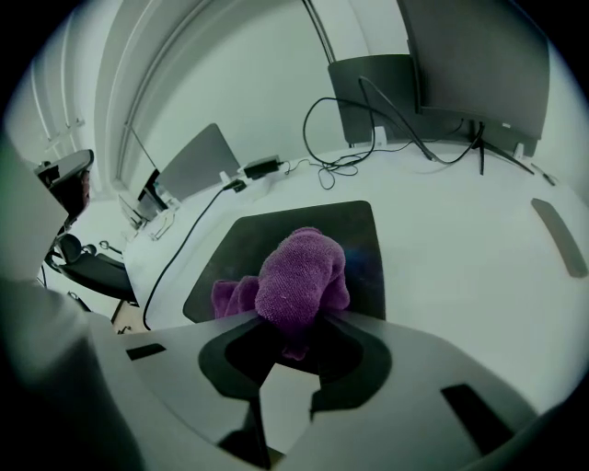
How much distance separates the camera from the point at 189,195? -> Roughly 0.748 m
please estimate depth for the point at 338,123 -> Roughly 0.523 m
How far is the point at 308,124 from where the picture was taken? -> Roughly 0.560 m
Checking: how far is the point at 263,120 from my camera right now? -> Roughly 0.585 m
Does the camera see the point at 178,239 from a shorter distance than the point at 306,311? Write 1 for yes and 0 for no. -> 0
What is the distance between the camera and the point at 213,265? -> Roughly 0.207 m
